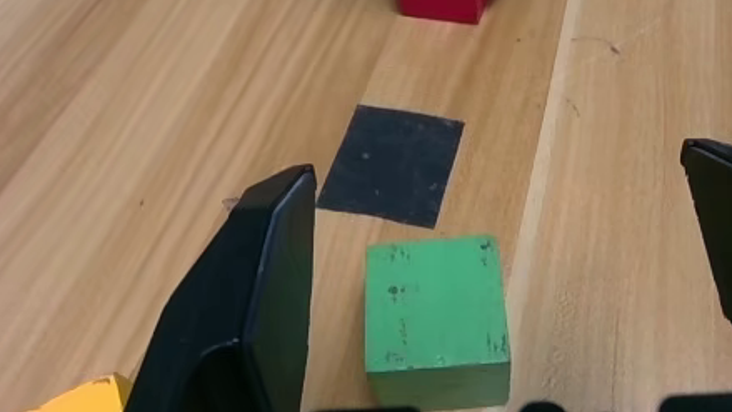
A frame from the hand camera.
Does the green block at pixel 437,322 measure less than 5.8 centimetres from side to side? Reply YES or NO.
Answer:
YES
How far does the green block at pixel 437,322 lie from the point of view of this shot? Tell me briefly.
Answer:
It's roughly 19.1 centimetres from the lens.
